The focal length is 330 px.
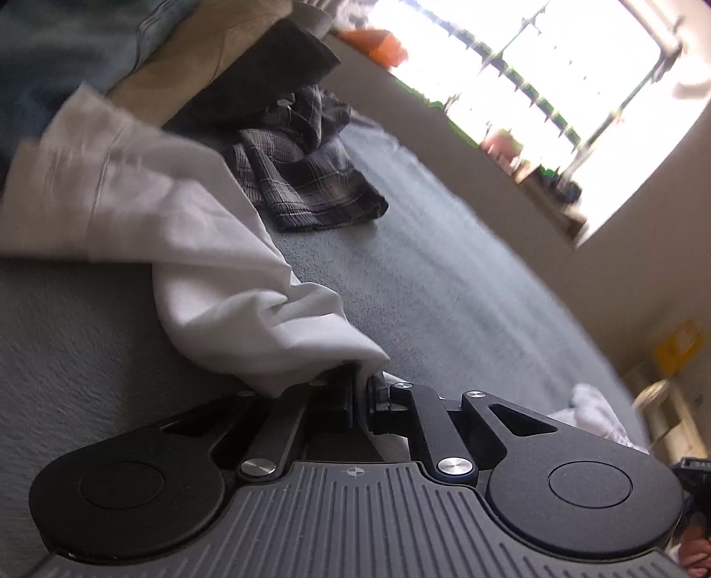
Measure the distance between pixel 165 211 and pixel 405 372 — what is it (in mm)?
146

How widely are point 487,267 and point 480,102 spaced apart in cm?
164.9

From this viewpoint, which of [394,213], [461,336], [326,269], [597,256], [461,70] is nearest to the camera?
[326,269]

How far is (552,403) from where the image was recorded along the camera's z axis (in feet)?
0.95

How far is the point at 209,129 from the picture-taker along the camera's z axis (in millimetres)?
206

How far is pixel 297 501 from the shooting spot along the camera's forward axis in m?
0.05

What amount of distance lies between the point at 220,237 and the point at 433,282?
0.19m

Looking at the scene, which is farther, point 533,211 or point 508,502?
point 533,211

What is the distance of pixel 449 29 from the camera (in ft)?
4.65

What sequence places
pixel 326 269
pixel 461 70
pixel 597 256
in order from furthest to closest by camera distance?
pixel 461 70, pixel 597 256, pixel 326 269

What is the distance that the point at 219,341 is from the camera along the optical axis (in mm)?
98

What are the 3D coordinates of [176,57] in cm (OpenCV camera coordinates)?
(-12.6, -16.1, 15.7)

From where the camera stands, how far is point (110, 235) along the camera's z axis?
3.98 inches

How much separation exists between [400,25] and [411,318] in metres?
2.01

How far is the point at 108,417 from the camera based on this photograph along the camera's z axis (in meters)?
0.08

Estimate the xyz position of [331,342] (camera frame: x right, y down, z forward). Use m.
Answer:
(-0.009, 0.016, 0.108)

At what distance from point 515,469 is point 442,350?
0.536 feet

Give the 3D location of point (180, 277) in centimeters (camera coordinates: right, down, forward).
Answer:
(-7.1, -0.7, 11.7)

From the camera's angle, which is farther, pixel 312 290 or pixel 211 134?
pixel 211 134

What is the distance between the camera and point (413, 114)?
3.728 feet

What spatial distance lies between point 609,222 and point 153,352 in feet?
4.99

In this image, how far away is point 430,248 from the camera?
1.074ft
